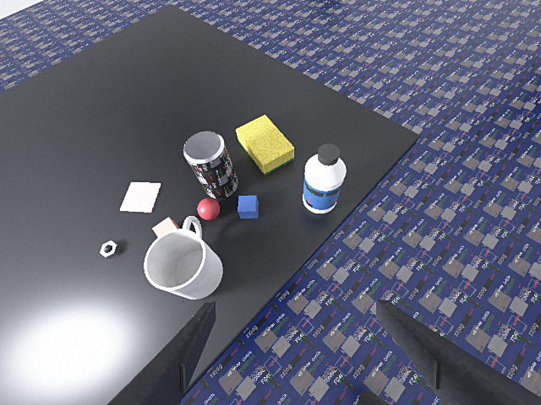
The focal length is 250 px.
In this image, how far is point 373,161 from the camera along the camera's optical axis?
0.499m

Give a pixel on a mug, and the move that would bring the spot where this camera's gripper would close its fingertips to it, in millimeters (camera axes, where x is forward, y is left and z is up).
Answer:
(183, 262), offset (318, 160, -57)

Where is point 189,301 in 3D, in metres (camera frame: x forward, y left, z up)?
(0.401, 0.130, -0.160)

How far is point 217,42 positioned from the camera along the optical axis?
738mm

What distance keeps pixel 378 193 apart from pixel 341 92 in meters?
0.926

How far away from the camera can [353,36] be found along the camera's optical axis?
228.1 cm

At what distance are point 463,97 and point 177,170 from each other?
7.187ft

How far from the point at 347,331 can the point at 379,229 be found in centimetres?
57.1

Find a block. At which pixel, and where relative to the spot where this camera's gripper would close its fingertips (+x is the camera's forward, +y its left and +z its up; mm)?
[248,207], offset (327, 50, 39)

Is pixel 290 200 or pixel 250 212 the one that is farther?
pixel 290 200

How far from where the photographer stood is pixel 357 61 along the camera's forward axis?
2.115 meters

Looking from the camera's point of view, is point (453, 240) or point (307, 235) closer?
point (307, 235)

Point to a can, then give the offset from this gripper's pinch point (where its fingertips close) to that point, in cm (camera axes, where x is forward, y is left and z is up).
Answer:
(211,164), offset (27.8, 10.2, 10.7)

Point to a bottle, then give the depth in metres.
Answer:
(323, 179), 0.366 metres

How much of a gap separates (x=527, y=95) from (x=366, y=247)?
1716 millimetres

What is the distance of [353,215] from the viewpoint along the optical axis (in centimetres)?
146.1

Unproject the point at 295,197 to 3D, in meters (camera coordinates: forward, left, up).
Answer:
(0.475, -0.048, 0.010)

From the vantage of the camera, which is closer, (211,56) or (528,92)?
(211,56)

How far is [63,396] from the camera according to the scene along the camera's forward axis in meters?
0.354

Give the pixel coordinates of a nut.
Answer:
[107,247]

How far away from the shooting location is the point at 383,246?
4.469 feet

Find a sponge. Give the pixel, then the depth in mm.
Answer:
(265, 144), 493 mm

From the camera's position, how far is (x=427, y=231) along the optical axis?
4.536ft
